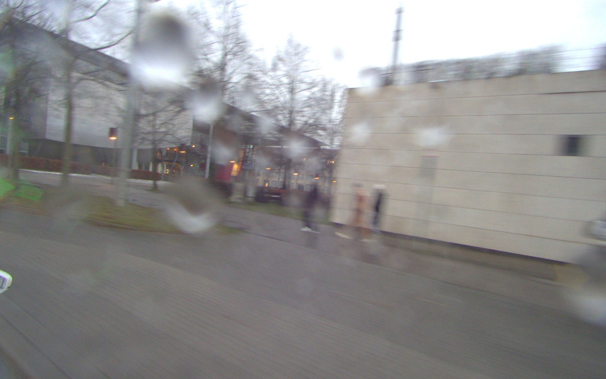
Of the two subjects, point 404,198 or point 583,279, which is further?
point 404,198

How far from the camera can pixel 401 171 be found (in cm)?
1165

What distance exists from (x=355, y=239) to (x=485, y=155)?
507cm

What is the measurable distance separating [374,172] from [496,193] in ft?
13.6

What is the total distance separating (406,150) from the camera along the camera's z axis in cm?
1157

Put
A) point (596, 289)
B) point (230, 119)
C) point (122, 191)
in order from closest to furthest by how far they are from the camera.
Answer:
point (596, 289) → point (122, 191) → point (230, 119)

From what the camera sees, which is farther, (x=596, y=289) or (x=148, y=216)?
(x=148, y=216)

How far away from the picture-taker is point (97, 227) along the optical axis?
708cm

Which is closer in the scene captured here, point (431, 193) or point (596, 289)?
point (596, 289)

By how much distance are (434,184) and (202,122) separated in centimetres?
1142

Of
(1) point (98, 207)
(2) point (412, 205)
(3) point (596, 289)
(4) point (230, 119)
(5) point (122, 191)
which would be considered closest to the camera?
(3) point (596, 289)

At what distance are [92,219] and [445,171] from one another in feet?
35.0

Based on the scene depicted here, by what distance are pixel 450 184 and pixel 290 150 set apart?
14316 millimetres

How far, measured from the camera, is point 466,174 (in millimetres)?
10508

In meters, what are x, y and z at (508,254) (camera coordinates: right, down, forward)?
(6.41, 1.72, 9.79)

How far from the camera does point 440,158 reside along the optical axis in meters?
11.0

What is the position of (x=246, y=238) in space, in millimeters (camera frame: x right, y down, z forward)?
(-1485, 1000, 7940)

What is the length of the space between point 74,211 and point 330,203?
22094 millimetres

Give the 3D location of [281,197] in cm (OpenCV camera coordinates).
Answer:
(-168, -1, 2239)

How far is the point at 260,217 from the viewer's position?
12.9 metres

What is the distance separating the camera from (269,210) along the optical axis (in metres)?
16.7

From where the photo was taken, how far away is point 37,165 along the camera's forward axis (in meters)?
33.9

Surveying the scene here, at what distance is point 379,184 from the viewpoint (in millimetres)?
12056
